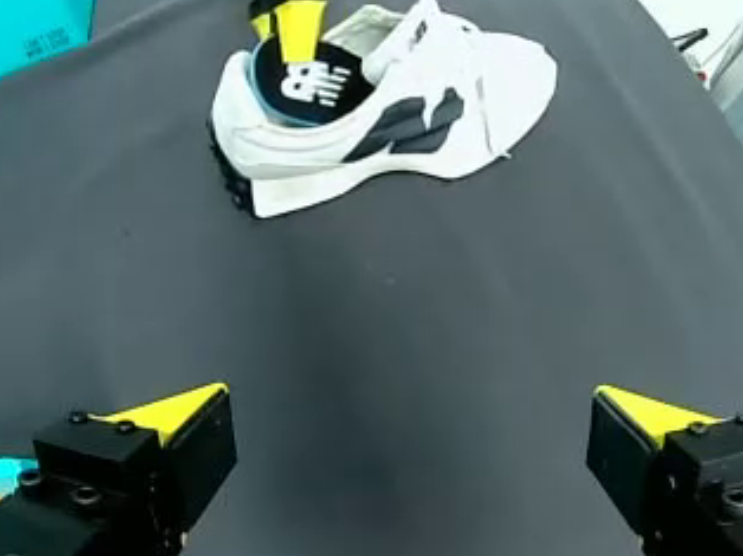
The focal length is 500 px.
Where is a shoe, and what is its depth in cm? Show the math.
Pixel: (457, 88)
Opposite edges: (349, 20), (411, 171)
Size in the image = sqrt((411 - 349)^2 + (171 - 20)^2) = 163 px
Real size ≈ 12.3 cm
Distance from the camera = focal length * real size / size in the image = 500 * 12.3 / 163 = 37.7 cm
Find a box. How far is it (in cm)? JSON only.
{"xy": [5, 22], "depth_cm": 33.7}
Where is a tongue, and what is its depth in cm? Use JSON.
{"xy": [410, 29], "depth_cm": 29.8}
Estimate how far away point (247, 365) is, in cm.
31.6
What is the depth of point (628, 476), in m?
0.092
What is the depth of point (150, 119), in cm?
39.0
